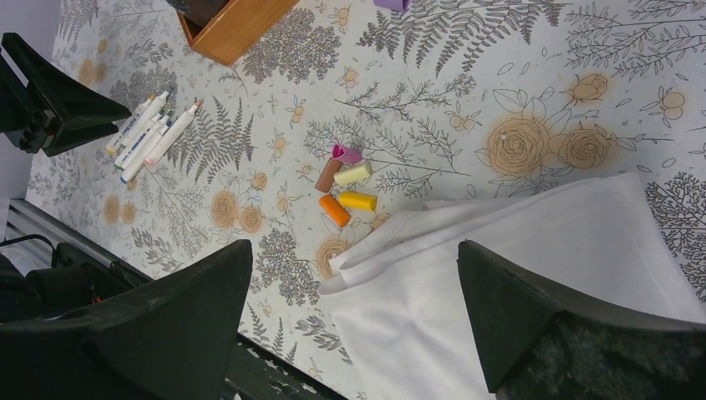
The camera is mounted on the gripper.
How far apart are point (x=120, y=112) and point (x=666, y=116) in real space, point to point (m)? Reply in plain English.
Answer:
Somewhere around 0.516 metres.
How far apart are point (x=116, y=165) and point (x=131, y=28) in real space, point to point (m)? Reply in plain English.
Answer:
Somewhere around 0.186 metres.
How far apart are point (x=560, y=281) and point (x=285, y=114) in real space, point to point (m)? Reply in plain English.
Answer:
Somewhere around 0.270 metres.
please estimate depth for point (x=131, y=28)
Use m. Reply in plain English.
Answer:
Maybe 0.483 metres.
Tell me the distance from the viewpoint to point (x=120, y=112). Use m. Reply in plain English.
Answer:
I'd estimate 0.426 metres.
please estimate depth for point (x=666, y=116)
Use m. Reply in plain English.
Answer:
Point (x=666, y=116) sits about 0.215 metres away.
